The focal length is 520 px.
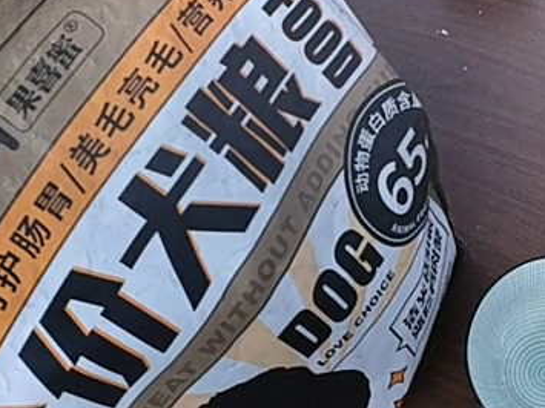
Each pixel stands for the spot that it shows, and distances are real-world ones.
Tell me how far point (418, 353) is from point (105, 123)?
0.670ft

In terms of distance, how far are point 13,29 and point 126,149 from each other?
5.0 centimetres

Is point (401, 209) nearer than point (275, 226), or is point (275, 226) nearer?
point (275, 226)

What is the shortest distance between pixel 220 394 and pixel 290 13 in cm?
14.0

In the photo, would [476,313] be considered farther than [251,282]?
Yes

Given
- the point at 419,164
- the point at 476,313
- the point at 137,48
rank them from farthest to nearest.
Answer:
1. the point at 476,313
2. the point at 419,164
3. the point at 137,48

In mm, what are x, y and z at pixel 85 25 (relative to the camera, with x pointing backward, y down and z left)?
(-144, -54, 56)

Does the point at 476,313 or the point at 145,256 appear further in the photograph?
the point at 476,313

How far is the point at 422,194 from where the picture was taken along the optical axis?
226 millimetres

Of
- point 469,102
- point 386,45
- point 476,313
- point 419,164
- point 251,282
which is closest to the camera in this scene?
point 251,282

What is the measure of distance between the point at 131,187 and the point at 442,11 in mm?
440

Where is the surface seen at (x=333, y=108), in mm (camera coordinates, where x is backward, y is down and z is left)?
(-190, -36, -22)

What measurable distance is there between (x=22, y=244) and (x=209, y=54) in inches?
3.22

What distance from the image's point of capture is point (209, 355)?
0.17 metres

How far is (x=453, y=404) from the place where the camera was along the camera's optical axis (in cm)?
29.7

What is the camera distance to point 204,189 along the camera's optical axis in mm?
164

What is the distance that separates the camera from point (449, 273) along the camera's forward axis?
298 mm

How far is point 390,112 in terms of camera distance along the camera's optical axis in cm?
20.3

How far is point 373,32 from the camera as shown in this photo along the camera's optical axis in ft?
1.64

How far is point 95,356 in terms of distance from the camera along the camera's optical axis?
150 millimetres

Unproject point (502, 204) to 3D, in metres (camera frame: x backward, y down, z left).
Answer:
(-0.358, -0.002, -0.169)

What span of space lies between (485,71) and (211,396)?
0.38 m

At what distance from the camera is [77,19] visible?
14.3cm
